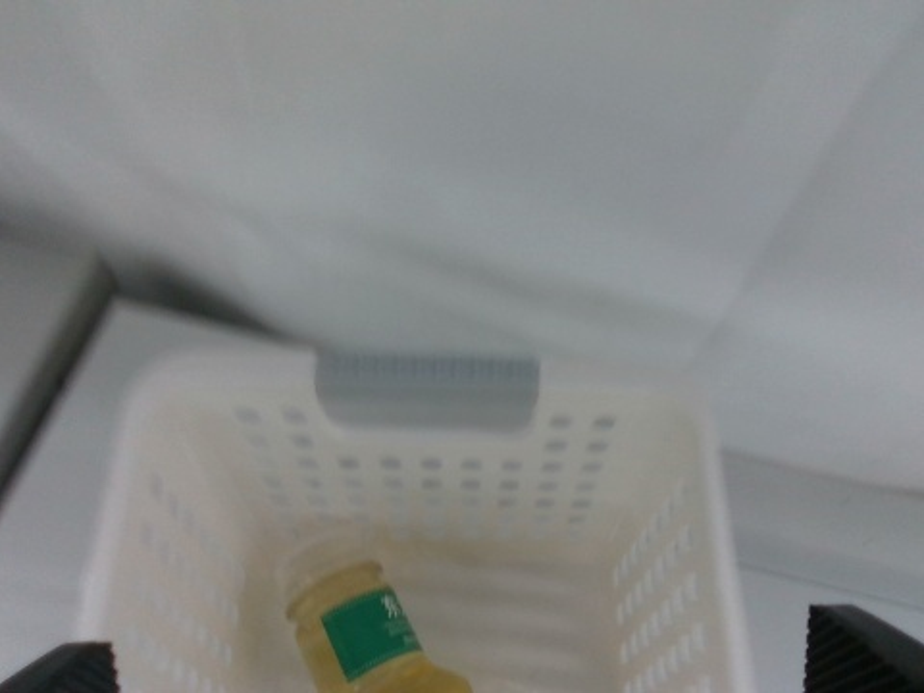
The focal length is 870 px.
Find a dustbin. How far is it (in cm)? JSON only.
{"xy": [422, 387], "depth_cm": 28.4}
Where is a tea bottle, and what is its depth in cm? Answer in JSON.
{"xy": [364, 626], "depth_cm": 32.6}
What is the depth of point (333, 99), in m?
0.260
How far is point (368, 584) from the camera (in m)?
0.356
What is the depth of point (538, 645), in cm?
37.6
